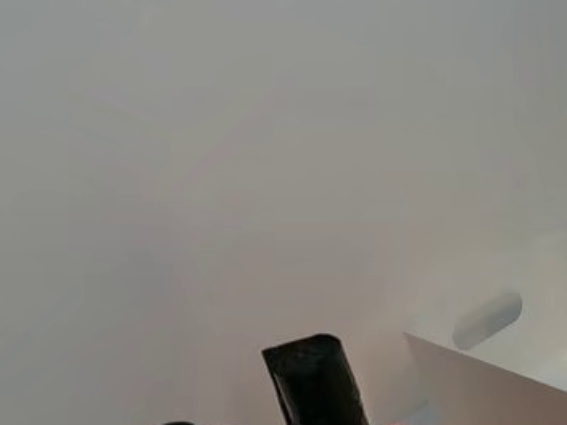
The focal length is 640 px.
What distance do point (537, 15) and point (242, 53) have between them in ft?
1.021

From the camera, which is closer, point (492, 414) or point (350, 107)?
point (492, 414)

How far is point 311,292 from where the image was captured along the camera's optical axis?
504 millimetres

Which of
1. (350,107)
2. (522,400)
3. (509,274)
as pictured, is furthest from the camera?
(509,274)

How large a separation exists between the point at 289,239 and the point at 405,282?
0.400 ft

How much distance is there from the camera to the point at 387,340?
0.542m

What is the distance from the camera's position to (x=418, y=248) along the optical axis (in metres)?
0.555

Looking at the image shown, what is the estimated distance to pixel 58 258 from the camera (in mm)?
413

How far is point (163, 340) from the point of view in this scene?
447 mm

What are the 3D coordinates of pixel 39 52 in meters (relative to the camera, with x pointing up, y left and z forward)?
(0.101, 0.155, 0.407)

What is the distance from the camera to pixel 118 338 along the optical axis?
1.417 ft

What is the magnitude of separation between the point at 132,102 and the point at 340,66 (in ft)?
0.562

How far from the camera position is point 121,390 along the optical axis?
1.418 ft

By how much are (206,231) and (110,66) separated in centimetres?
13.0

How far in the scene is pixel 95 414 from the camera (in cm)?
42.4

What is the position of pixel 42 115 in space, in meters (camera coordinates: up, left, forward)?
(0.062, 0.154, 0.409)

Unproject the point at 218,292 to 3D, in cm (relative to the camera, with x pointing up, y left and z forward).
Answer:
(-5.9, 4.8, 46.6)

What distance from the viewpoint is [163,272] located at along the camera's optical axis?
447 mm

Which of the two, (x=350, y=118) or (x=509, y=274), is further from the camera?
(x=509, y=274)

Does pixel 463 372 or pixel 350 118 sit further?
pixel 350 118

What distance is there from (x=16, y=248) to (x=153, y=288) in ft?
0.310

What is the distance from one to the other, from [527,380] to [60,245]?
0.303m

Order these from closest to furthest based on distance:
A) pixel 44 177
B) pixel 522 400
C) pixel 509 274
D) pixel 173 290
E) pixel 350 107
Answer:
pixel 522 400 → pixel 44 177 → pixel 173 290 → pixel 350 107 → pixel 509 274
